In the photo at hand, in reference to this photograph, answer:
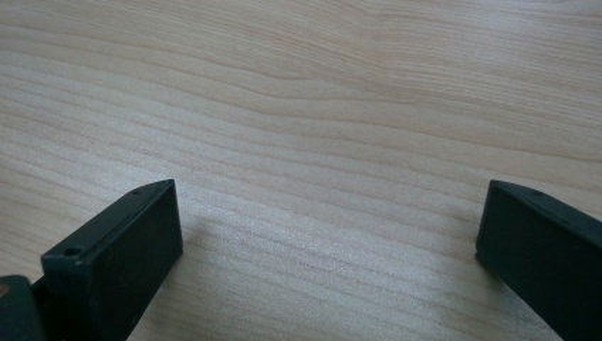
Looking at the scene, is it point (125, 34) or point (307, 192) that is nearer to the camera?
point (307, 192)

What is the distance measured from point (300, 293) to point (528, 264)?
0.197 feet

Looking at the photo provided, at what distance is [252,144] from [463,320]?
3.54 inches

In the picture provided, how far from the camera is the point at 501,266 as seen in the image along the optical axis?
0.255 ft

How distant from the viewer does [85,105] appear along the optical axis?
0.412 feet

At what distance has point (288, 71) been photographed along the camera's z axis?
13.1 cm

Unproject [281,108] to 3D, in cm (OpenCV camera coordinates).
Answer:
(-0.7, -2.4, 12.3)

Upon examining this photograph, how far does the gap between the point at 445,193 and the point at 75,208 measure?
0.13m

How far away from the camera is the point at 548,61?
132 millimetres

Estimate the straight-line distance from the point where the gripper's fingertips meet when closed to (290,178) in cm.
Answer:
1.3

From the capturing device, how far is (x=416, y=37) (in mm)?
138

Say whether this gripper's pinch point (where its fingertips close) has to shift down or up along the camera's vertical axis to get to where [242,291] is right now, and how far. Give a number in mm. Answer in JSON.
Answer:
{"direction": "down", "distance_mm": 31}

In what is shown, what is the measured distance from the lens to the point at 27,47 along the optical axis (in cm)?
13.9

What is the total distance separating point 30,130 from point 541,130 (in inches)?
7.86

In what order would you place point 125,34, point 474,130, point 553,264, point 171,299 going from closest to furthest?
1. point 553,264
2. point 171,299
3. point 474,130
4. point 125,34

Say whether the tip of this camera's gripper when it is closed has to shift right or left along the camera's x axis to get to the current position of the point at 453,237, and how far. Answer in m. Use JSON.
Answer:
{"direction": "right", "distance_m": 0.042}

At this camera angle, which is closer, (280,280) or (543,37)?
(280,280)

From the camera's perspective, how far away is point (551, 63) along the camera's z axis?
0.13m

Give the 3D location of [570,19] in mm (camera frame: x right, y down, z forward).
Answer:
(125, -70, 142)

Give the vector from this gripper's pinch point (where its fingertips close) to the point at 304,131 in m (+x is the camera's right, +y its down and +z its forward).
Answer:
(-0.007, -0.021, 0.006)

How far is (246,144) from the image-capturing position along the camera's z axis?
0.12 metres

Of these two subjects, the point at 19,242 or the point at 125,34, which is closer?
the point at 19,242

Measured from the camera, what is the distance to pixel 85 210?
10.7 centimetres

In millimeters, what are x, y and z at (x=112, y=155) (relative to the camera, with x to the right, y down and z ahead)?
(-71, -6, 116)

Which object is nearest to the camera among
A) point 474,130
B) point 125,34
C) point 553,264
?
point 553,264

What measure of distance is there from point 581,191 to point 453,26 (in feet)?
0.28
